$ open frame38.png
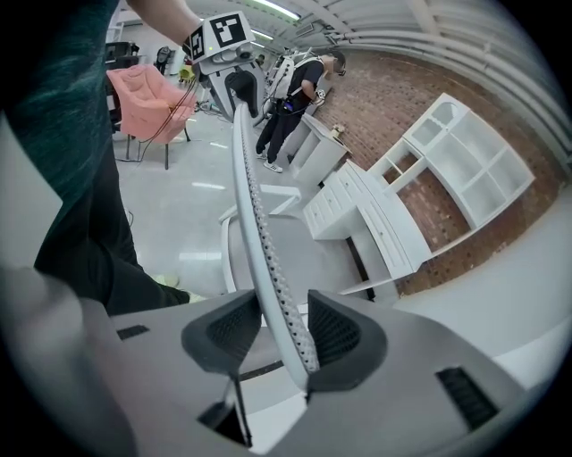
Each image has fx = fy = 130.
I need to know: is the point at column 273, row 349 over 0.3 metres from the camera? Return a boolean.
True
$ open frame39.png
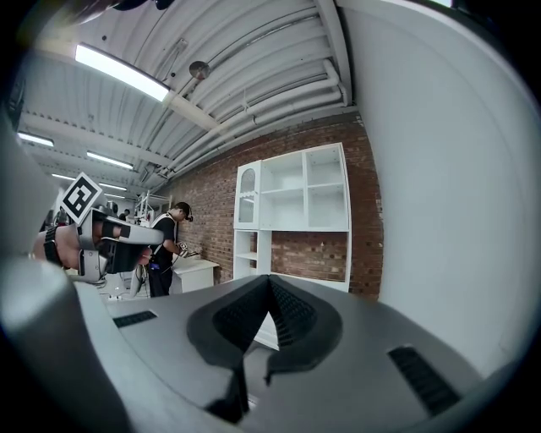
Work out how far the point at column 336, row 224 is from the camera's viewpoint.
The camera is 0.984 metres from the point at column 336, row 224.
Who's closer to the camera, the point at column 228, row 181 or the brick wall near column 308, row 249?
Should be the brick wall near column 308, row 249.
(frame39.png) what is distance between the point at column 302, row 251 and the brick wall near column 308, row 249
Approximately 0.069 metres.
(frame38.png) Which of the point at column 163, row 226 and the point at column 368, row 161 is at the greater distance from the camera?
It's the point at column 368, row 161.
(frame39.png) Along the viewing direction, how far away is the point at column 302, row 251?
Roughly 1.176 metres from the viewpoint.
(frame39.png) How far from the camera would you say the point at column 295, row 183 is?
Approximately 1.208 metres.
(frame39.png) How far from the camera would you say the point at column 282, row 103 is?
About 1.110 metres from the camera.
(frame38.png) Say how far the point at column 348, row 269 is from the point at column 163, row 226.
Approximately 1.837 metres.
